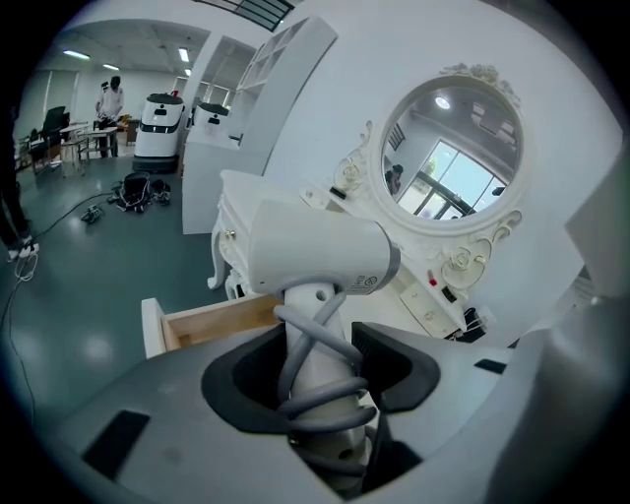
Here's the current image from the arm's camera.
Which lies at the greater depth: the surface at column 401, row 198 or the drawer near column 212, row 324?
The surface at column 401, row 198 is the farther one.
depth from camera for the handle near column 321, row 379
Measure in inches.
Approximately 2.9 inches.
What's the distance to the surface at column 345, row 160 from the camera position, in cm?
55.4 centimeters from the camera.
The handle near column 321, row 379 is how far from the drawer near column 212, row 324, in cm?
Straight line: 22.9 centimeters.
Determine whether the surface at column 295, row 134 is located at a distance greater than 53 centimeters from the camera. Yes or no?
Yes
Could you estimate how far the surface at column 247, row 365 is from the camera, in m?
About 0.062 meters.
